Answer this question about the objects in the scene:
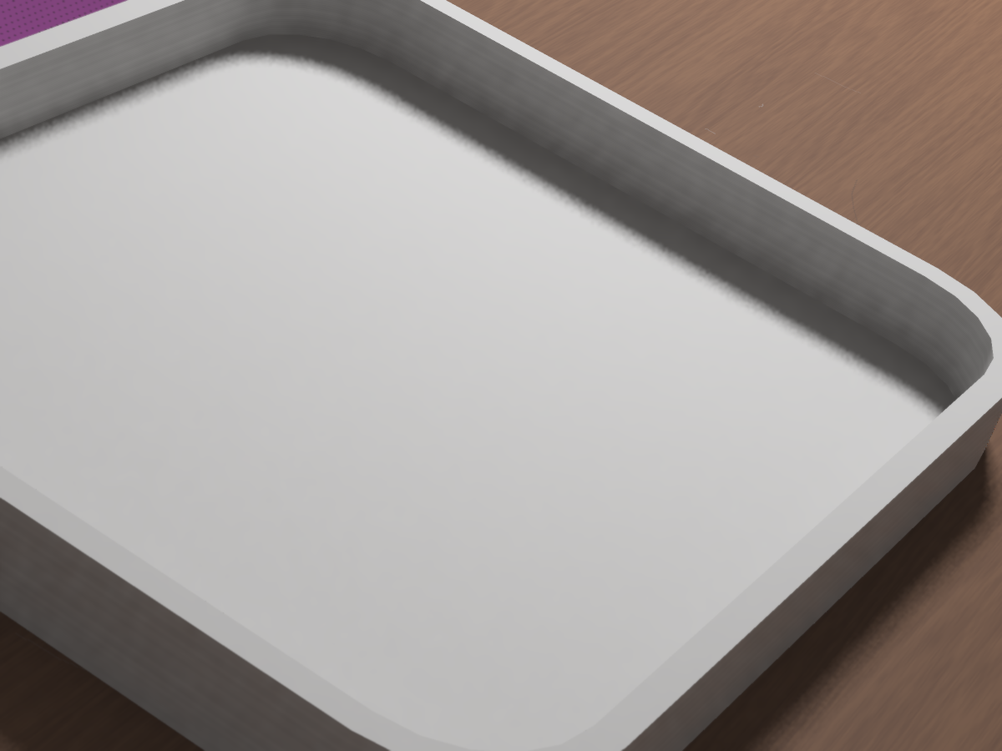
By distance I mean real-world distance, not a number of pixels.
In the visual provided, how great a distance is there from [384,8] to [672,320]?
5.16 inches

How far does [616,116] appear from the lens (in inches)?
27.68

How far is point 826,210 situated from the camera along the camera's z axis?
687mm

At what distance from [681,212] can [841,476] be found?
107mm

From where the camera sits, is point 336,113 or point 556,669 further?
point 336,113

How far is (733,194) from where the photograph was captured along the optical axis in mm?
693

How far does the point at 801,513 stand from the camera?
60.6cm

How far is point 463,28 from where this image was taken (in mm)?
719

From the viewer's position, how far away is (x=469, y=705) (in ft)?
1.70

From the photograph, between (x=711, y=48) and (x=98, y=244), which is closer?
(x=98, y=244)

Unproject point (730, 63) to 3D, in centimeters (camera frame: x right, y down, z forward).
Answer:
(6.8, -9.3, 80.3)

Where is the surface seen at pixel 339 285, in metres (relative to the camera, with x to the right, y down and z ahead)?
(-0.038, -0.021, 0.631)

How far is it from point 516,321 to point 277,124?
9.2 centimetres

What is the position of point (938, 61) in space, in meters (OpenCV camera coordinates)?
(0.138, -0.099, 0.849)

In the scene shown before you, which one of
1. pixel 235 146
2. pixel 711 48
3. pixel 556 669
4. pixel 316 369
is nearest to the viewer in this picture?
pixel 556 669

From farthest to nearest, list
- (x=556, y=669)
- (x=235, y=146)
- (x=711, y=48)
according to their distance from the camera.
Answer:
1. (x=711, y=48)
2. (x=235, y=146)
3. (x=556, y=669)

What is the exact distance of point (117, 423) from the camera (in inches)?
22.12

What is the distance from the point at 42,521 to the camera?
49.4 centimetres

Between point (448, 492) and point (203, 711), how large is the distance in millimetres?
103

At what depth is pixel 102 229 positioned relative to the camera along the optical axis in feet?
2.04

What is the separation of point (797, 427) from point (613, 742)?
0.544 feet

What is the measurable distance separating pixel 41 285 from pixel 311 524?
0.302 feet

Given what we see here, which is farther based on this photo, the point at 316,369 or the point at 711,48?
the point at 711,48
